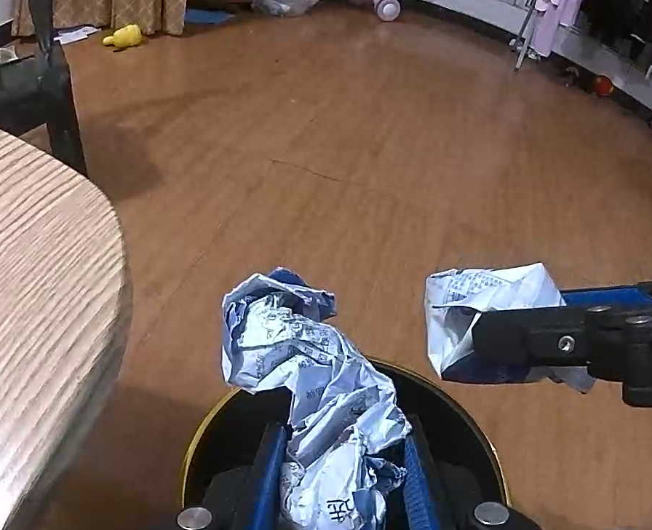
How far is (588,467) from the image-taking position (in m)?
0.557

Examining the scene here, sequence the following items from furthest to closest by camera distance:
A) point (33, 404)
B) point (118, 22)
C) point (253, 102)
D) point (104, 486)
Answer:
1. point (118, 22)
2. point (253, 102)
3. point (104, 486)
4. point (33, 404)

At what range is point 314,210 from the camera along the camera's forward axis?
858 mm

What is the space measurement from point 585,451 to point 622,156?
1.519 metres

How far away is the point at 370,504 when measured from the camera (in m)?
0.088

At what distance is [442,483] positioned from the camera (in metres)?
0.085

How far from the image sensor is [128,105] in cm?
106.4

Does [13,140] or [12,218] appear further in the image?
[13,140]

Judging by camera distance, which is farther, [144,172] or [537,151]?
[537,151]

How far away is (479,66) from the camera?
1.874 m

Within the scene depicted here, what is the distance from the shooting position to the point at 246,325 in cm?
12.0

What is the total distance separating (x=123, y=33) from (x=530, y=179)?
1.449m

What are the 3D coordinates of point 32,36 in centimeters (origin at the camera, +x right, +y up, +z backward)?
(-129.3, 106.6, -148.4)

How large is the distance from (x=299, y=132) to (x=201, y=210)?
38.3 centimetres

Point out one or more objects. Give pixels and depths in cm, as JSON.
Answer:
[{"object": "black bin", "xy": [482, 454], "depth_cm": 30.9}, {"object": "crumpled wrapper", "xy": [314, 389], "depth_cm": 11.2}]

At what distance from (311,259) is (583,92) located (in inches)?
91.71

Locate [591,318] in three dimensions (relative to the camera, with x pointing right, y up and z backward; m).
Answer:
(0.071, -0.013, -0.105)

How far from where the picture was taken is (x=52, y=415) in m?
0.098
